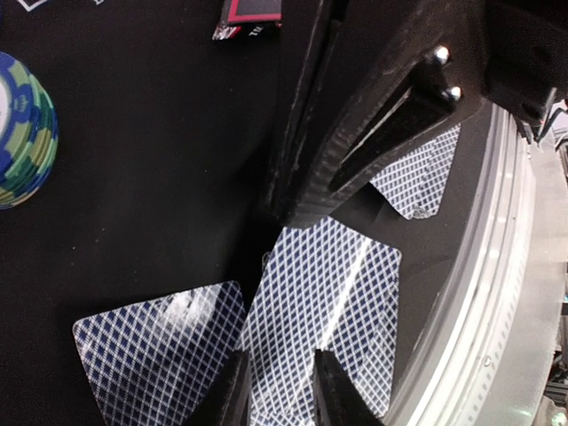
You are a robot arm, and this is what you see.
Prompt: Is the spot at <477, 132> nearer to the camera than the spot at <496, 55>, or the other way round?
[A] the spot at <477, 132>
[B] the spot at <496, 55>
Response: [B] the spot at <496, 55>

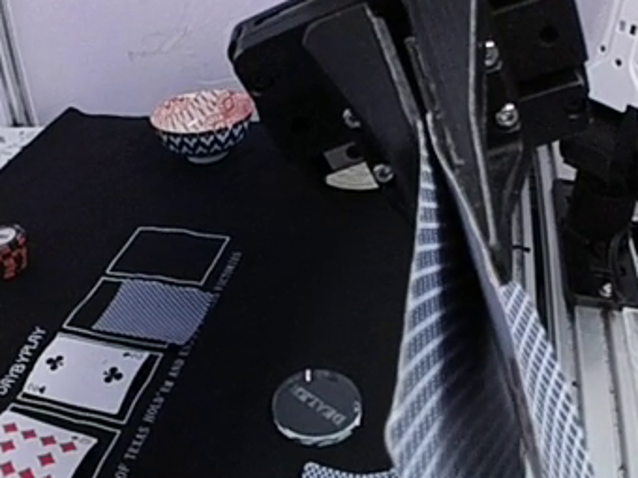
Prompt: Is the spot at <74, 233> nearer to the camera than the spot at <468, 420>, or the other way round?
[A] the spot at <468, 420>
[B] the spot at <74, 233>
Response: [A] the spot at <468, 420>

